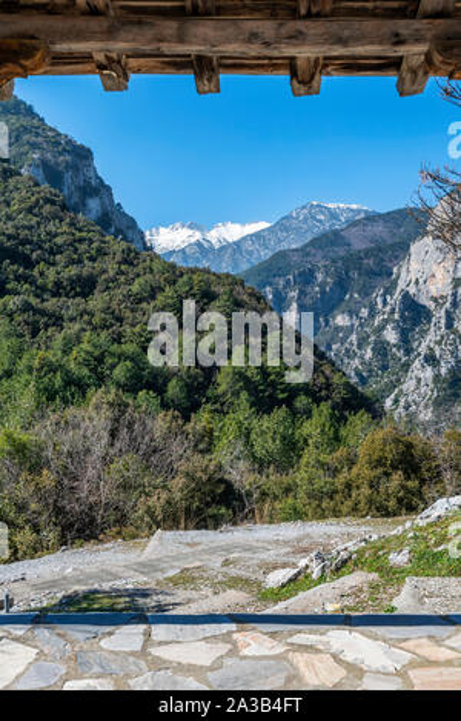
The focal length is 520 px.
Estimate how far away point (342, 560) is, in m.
5.230
